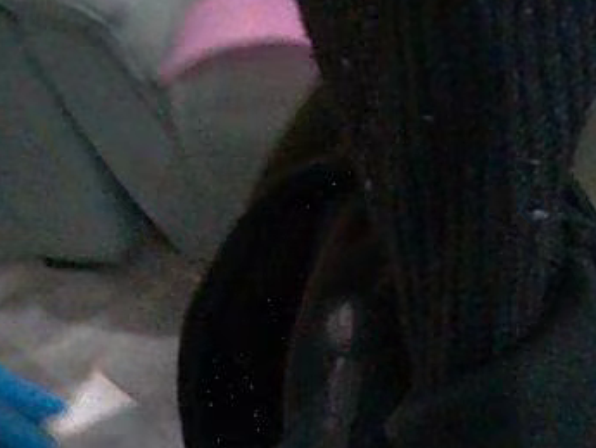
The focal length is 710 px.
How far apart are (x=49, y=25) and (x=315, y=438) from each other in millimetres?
867

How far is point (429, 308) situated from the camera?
57mm

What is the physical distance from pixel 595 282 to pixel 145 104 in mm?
847

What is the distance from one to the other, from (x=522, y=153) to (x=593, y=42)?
0.46 inches

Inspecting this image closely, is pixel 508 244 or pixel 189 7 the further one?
pixel 189 7

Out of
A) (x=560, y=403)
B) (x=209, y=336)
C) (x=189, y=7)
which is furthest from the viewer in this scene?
(x=189, y=7)

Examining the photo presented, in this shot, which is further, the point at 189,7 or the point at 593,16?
the point at 189,7

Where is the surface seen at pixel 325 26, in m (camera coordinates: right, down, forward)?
(0.003, -0.017, 0.065)

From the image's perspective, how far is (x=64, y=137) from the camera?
0.995m

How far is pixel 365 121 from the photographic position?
2.39 inches

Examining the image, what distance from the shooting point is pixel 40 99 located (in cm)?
95.8

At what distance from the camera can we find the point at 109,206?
1077 mm

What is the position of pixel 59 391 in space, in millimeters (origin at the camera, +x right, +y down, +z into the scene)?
(-367, 262, 1114)

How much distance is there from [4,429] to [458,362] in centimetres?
90.7

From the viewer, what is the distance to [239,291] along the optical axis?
11.4 cm

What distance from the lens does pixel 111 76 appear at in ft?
2.836

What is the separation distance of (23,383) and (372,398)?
90.8 centimetres

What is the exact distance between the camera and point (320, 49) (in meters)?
0.066

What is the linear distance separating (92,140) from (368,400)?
964 millimetres

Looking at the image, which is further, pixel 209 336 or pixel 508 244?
pixel 209 336

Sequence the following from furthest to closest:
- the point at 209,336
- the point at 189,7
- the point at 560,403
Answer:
the point at 189,7 > the point at 209,336 > the point at 560,403

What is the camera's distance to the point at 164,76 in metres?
0.825

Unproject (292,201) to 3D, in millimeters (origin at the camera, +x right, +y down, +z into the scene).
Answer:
(-1, -3, 108)
